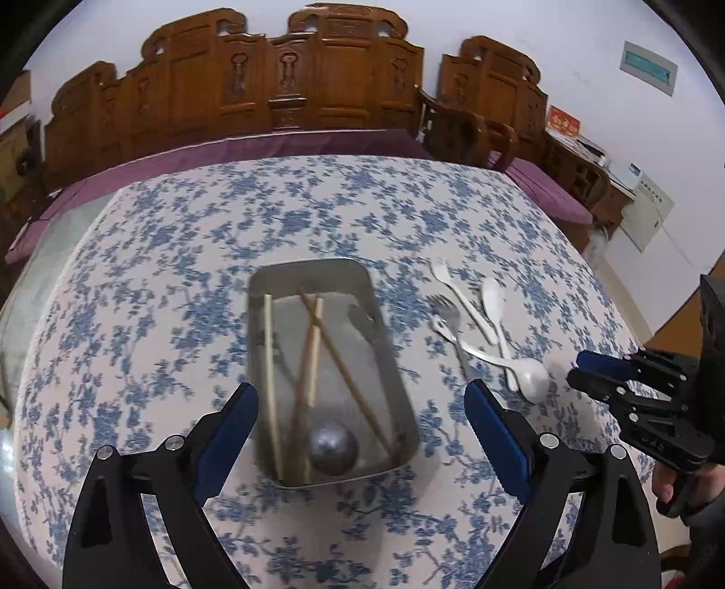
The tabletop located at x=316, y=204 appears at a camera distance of 18 in.
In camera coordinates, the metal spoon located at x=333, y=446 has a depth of 9 in.
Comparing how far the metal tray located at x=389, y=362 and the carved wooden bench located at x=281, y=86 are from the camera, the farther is the carved wooden bench.
